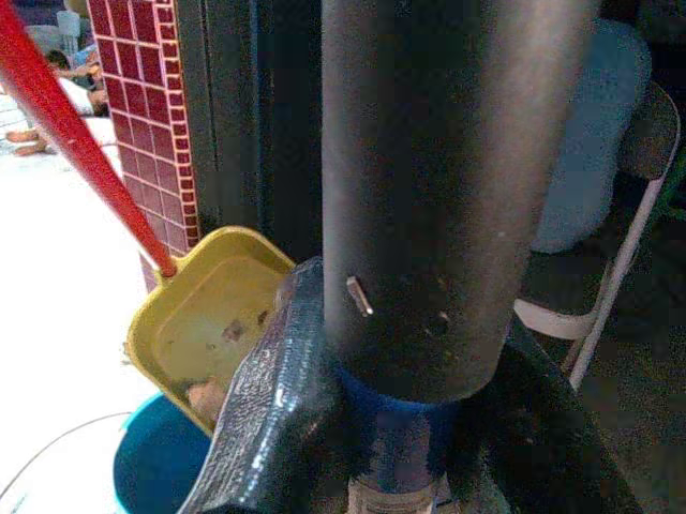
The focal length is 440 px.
Are the camera and the spot at column 332, row 419 separated by more than 3 cm? Write 1 for yes and 0 for no. -> 1
State how much farther from the camera the spot at column 168, row 273 is than the spot at column 297, row 327. [centimeters] Just the number. -> 48
Give the depth of the spot at column 548, row 69 relative to the camera. [centimeters] Just the number. -> 5
Who's farther from the camera here, the spot at column 622, row 202 or the spot at column 521, row 124? -> spot at column 622, row 202
The spot at column 644, row 223 — depth? [centimeters] Just the number. -> 83
How far from the spot at column 622, row 202 is the spot at column 297, row 327? [centimeters] Just the number. -> 97
